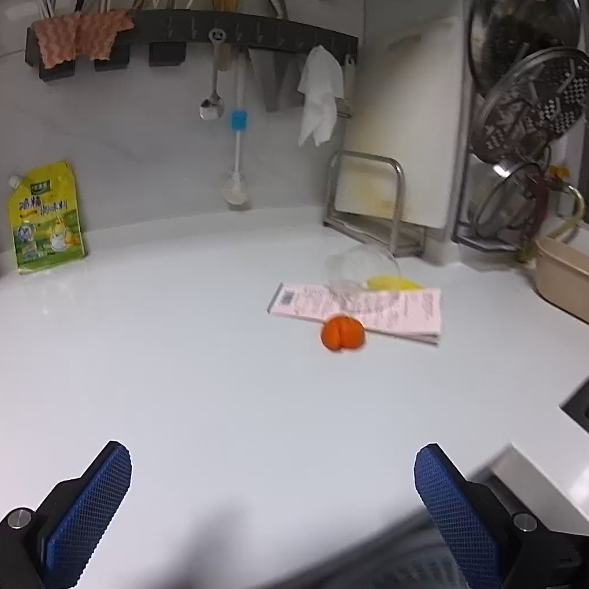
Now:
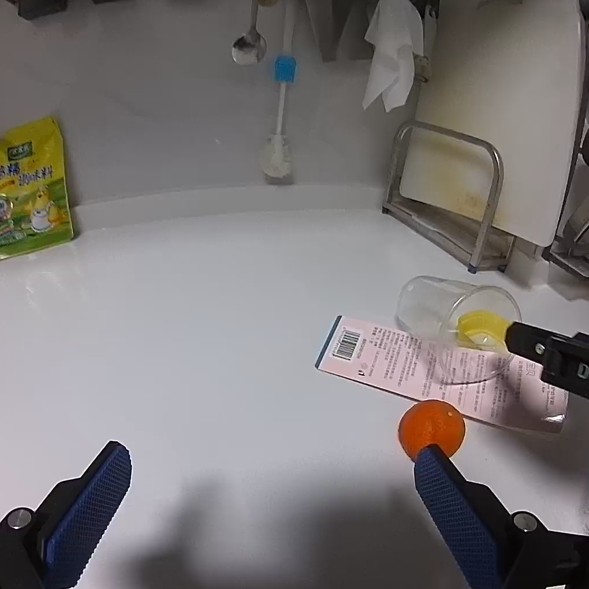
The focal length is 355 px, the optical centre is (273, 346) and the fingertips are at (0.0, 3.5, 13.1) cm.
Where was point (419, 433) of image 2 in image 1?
[330, 334]
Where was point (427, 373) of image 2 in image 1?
[340, 308]
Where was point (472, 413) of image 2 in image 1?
[372, 327]
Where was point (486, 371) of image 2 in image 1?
[382, 303]
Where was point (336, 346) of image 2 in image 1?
[280, 300]
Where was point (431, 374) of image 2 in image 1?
[343, 308]
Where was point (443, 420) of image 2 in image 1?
[344, 323]
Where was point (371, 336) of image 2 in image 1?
[303, 292]
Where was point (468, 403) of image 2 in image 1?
[370, 322]
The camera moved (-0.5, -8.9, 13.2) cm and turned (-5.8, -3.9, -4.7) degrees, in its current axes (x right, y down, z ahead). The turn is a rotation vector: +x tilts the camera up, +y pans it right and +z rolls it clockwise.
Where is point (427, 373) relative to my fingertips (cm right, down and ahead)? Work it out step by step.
Same point in image 1: (340, 308)
Lens distortion: small
With the camera's turn undone = (340, 308) rotated by (5.8, 3.9, 4.7) degrees = (371, 277)
Parallax in y = 277 - 373 = -96 px
Pixels from centre = 277 - 346 = -69 px
Depth = (focal length * move down - pixels from centre * move ahead) / parallax = (355 * (-8.9) - (-69) * 13.2) / (-96) = (-3159.5 - (-910.8)) / (-96) = -2248.7 / (-96) = 23.4 cm
Right of the camera ~ 10.9 cm
Down from the camera ~ 2.0 cm
Offset = (right, down, depth) - fingertips = (10.9, 2.0, 23.4) - (0.0, 3.5, 13.1) = (10.9, -1.5, 10.3) cm
Is that point where the fingertips would close? no
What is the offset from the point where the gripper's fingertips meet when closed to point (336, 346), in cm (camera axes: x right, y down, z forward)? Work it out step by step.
Same point in image 1: (280, 300)
Lens distortion: small
With the camera's turn undone = (280, 300) rotated by (5.8, 3.9, 4.7) degrees = (310, 264)
Parallax in y = 264 - 346 = -82 px
Pixels from centre = 264 - 346 = -82 px
Depth = (focal length * move down - pixels from centre * move ahead) / parallax = (355 * (-8.9) - (-82) * 13.2) / (-82) = (-3159.5 - (-1082.4)) / (-82) = -2077.1 / (-82) = 25.3 cm
Right of the camera = (x - centre x) * depth / focal length = (336 - 273) * 25.3 / 355 = 4.5 cm
Down from the camera = (y - centre y) * depth / focal length = (346 - 346) * 25.3 / 355 = 0.0 cm
Offset = (right, down, depth) - fingertips = (4.5, 0.0, 25.3) - (0.0, 3.5, 13.1) = (4.5, -3.5, 12.2) cm
Is that point where the fingertips would close? no
